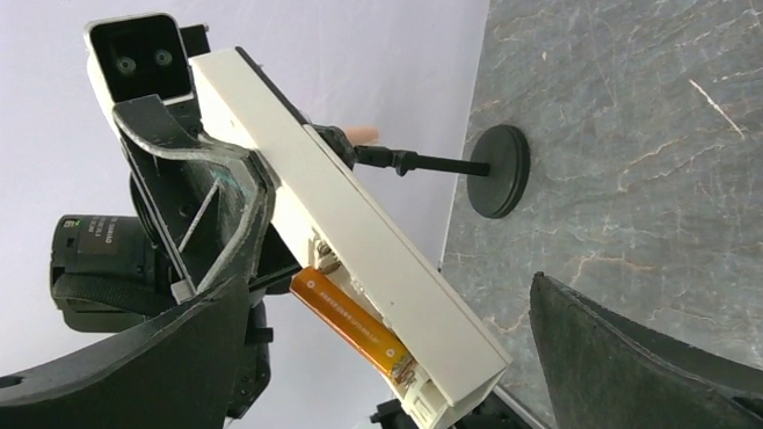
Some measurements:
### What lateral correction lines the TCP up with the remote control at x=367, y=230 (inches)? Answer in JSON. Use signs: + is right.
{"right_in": -0.2}

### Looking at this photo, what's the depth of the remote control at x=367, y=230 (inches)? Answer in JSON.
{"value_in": 5.6}

